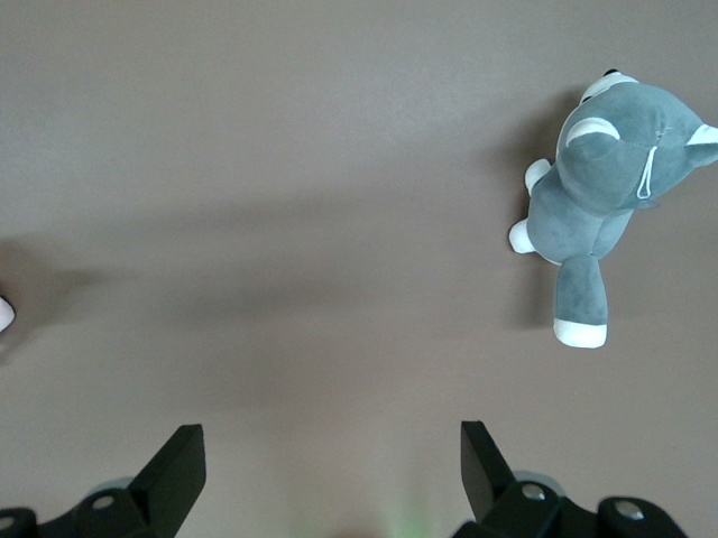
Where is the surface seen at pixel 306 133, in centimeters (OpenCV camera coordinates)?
(-6.3, -15.7, 49.6)

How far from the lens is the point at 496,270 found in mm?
543

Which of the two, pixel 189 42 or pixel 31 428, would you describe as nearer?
pixel 189 42

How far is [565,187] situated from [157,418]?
1.932 feet

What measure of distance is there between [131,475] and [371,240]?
491mm

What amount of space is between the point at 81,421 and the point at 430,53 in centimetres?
66.0

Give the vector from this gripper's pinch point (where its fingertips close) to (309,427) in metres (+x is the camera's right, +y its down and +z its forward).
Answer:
(-0.063, 0.159, 0.441)

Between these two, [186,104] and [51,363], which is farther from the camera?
[51,363]

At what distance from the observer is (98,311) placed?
55.4 cm

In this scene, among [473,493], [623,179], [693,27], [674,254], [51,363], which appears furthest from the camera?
[51,363]

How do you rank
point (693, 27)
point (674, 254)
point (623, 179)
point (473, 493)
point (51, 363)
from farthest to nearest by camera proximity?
1. point (51, 363)
2. point (674, 254)
3. point (693, 27)
4. point (623, 179)
5. point (473, 493)

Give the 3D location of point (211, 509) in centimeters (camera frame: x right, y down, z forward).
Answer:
(-22.4, 35.7, 64.3)

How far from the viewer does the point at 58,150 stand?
1.636ft

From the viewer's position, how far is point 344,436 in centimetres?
60.9

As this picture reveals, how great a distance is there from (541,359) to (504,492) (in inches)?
20.31

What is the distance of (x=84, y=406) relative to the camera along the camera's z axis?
593 mm

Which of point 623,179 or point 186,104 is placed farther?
point 186,104

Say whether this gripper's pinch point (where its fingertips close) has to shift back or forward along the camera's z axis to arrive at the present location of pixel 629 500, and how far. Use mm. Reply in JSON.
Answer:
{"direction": "back", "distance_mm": 67}

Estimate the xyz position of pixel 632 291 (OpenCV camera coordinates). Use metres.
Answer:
(0.347, 0.027, 0.553)

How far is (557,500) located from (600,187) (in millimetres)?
357

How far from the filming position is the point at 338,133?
0.496 meters

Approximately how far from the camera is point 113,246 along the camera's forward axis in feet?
1.741

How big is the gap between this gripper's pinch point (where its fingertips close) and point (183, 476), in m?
0.054

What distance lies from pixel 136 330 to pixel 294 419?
9.51 inches

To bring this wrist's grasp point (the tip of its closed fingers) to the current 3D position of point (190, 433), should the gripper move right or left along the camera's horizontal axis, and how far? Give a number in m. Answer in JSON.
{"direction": "left", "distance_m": 0.046}

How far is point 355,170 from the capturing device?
0.508m

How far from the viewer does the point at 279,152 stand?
50.2cm
